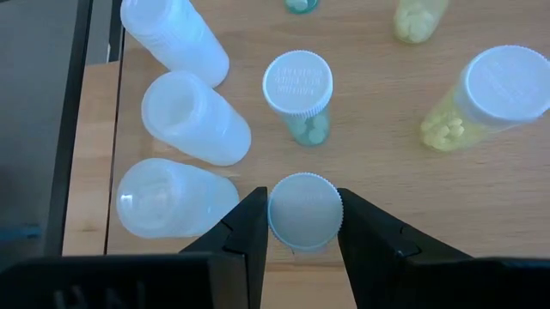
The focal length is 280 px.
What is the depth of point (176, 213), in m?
0.105
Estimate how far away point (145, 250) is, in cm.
16.9
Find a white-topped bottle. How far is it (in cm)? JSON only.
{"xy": [304, 213], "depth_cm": 9.6}
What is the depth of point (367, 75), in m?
0.163
